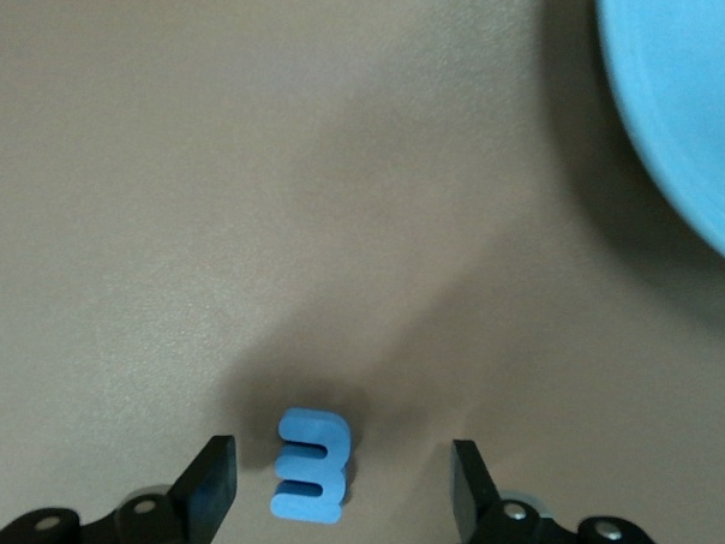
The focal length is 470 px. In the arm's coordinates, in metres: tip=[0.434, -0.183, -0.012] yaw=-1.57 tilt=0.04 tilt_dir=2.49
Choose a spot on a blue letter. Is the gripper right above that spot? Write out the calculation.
Blue letter: at (311, 466)
Where the gripper would land: (343, 469)
Offset right in the picture ~ -0.010 m
Offset up in the picture ~ 0.007 m
Picture right, in the arm's axes = (cos(yaw), sin(yaw)) = (cos(-1.57), sin(-1.57)) = (0.001, -1.000)
Picture up, in the arm's axes = (-sin(yaw), cos(yaw)) = (1.000, 0.001)
Move = offset right * picture right + offset up * picture up = -0.010 * (0.001, -1.000) + 0.007 * (1.000, 0.001) = (0.007, 0.010) m
New position = tip + move = (0.434, -0.183) + (0.007, 0.010) = (0.441, -0.173) m
Distance to move = sqrt(0.007**2 + 0.010**2) = 0.012 m
Lined up (within 0.02 m)? 0.012 < 0.02, so yes
